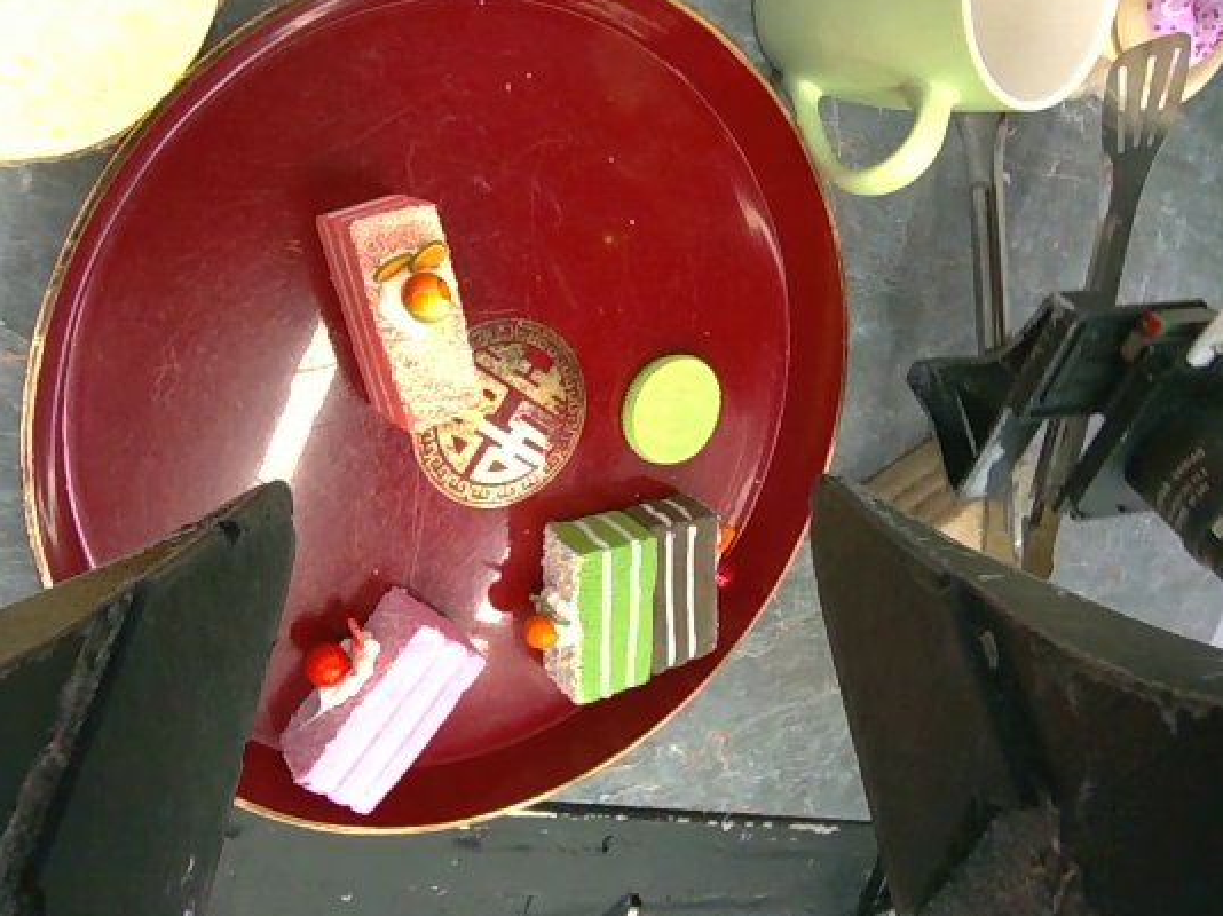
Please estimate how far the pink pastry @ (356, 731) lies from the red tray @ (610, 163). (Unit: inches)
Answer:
8.4
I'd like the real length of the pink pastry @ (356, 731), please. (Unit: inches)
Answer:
2.7
